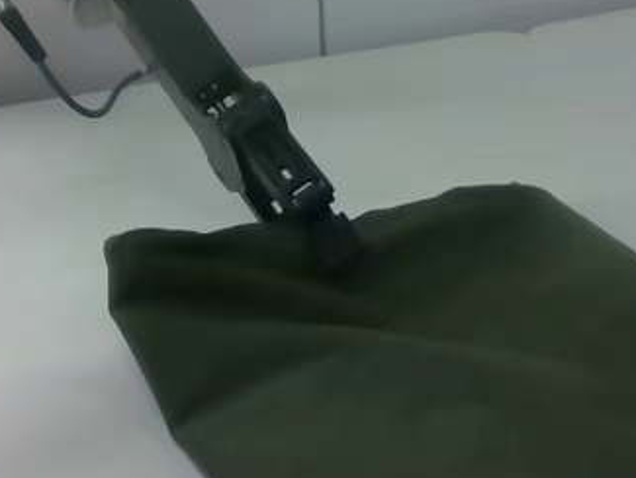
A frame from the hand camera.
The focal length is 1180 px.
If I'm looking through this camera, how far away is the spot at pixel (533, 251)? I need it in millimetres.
about 565 millimetres
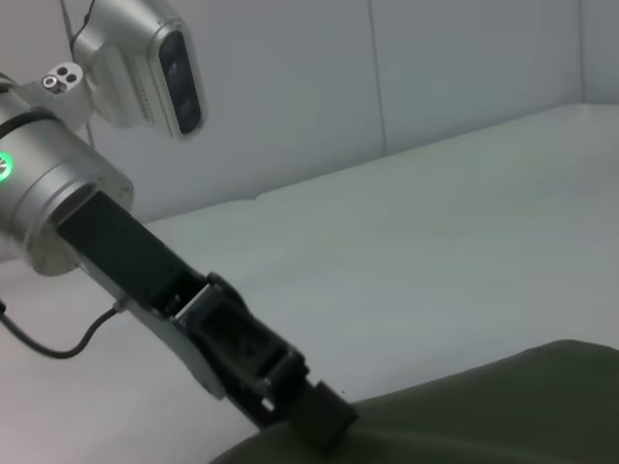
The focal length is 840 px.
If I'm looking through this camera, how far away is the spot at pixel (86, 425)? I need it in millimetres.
about 500 millimetres
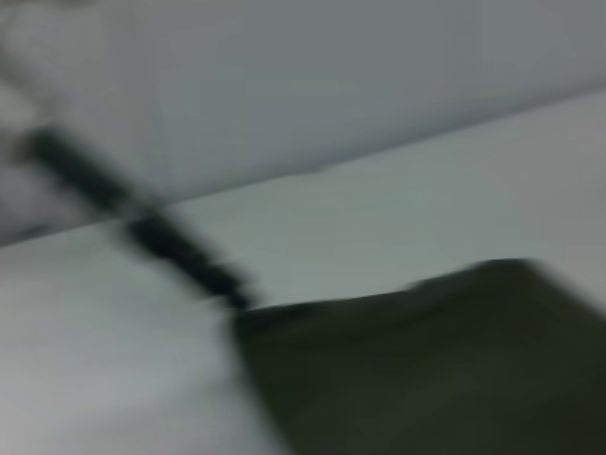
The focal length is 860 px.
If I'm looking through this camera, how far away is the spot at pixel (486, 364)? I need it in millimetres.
about 520 millimetres
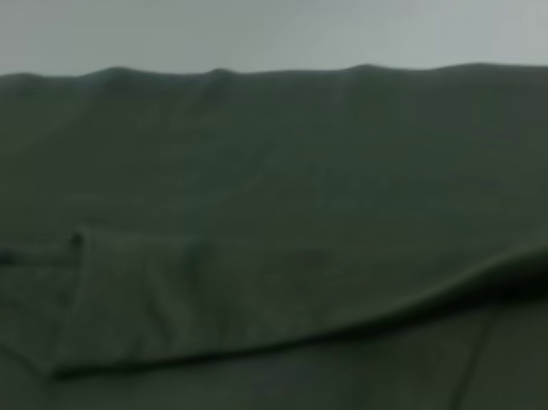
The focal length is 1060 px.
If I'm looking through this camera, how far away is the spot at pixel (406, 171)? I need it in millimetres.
about 469 millimetres
